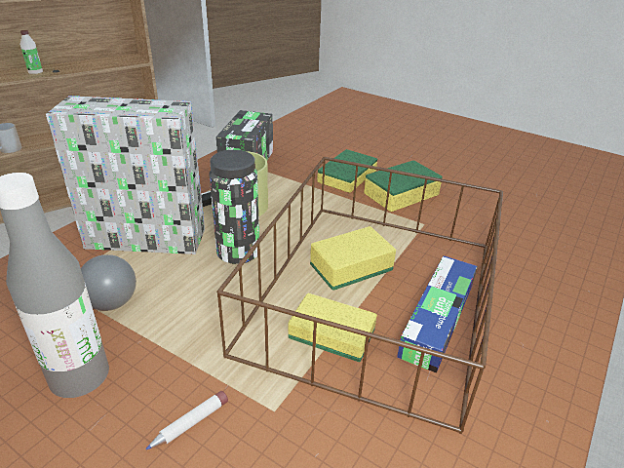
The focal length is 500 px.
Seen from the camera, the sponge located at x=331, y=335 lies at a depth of 0.55 metres.
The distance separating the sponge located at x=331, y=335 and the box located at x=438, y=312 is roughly 0.13 metres.
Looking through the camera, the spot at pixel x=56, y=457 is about 0.45 metres away.
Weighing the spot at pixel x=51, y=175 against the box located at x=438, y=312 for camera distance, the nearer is the box located at x=438, y=312.
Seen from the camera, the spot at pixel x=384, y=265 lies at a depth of 0.68 metres.
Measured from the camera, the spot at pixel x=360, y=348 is 0.54 metres away.
